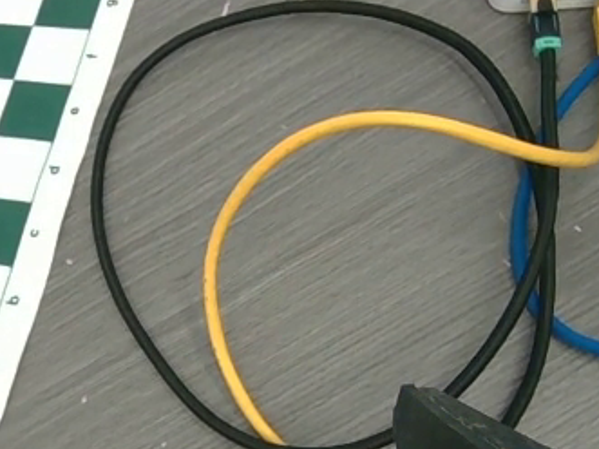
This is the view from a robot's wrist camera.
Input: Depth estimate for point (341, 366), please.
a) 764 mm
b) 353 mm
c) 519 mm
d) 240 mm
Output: b) 353 mm
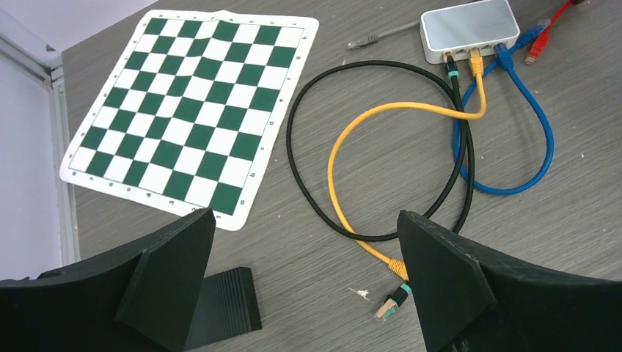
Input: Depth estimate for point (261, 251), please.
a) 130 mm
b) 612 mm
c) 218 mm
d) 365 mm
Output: d) 365 mm
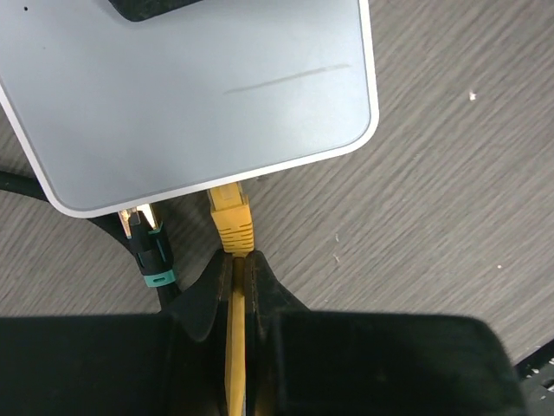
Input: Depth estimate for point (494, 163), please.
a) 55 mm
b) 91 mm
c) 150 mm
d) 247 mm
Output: c) 150 mm
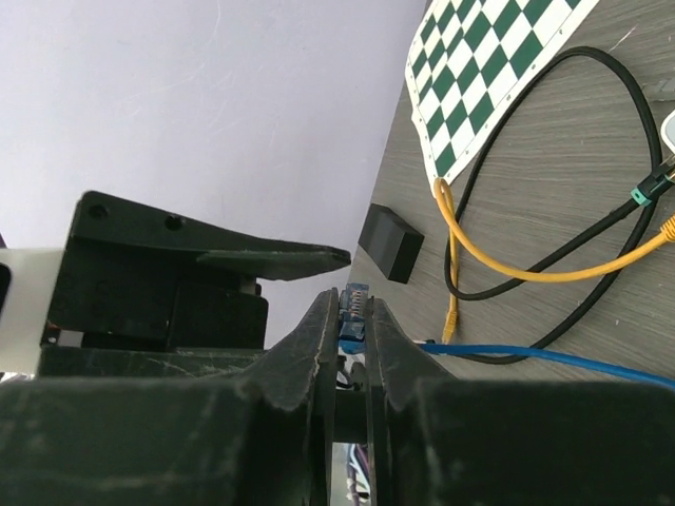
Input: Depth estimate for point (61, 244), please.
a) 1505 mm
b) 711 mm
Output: b) 711 mm
